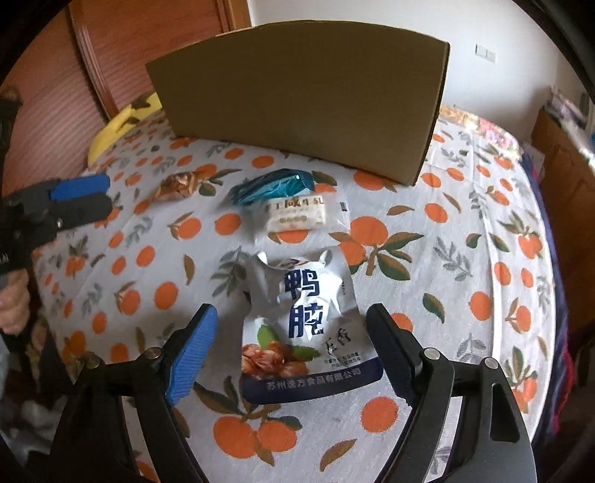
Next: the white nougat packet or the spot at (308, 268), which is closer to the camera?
the spot at (308, 268)
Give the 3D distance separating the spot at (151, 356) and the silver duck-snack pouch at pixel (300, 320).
0.068 meters
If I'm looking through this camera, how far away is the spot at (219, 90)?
0.170 meters
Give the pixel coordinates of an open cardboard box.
(305, 107)
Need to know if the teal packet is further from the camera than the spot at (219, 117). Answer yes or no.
no
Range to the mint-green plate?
not in the image
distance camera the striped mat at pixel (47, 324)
not found
